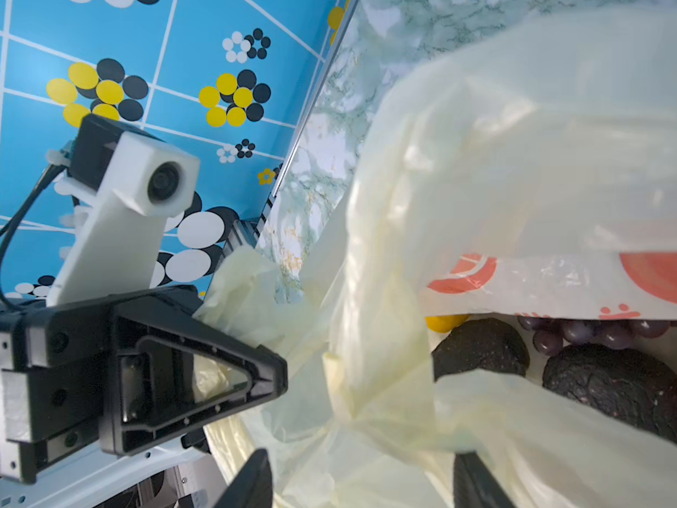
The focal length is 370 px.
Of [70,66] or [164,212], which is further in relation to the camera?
[70,66]

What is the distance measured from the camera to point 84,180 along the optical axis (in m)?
0.175

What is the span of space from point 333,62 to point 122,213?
39.0 centimetres

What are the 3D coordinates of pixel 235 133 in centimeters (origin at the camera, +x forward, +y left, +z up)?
(57.8, 15.5, 17.5)

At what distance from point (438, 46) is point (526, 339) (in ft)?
0.899

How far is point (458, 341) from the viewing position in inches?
11.24

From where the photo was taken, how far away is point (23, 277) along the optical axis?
570 millimetres

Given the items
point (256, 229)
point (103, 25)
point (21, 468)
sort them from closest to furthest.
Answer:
point (21, 468), point (103, 25), point (256, 229)

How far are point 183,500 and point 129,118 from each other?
2.323ft

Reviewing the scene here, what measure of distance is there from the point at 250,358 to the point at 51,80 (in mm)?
455

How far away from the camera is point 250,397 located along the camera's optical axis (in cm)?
16.8

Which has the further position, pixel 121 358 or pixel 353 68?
pixel 353 68

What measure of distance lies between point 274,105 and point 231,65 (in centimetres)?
8.6

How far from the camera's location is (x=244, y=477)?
0.081 m

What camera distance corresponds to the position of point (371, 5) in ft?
1.433

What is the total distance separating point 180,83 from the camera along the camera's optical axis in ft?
1.643

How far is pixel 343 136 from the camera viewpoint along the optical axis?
464 mm

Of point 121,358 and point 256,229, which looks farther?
point 256,229

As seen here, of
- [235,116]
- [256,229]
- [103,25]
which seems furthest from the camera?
[256,229]

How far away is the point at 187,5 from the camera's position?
0.450m

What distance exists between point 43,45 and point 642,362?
1.975 ft

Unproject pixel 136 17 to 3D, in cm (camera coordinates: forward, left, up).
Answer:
(43.6, 22.8, 25.2)

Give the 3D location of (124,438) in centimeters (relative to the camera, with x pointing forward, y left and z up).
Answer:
(17.0, 9.5, -7.8)
